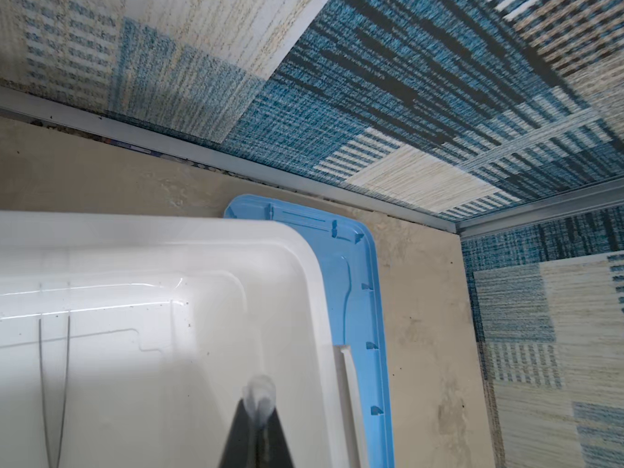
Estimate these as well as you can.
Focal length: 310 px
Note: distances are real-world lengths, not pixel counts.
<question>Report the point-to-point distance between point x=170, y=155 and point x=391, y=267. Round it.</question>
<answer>I'd say 14 inches.</answer>
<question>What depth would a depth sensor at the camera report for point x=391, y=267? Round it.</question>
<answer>Maybe 21 inches.</answer>
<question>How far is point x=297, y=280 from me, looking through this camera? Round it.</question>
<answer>About 7 inches from the camera.</answer>
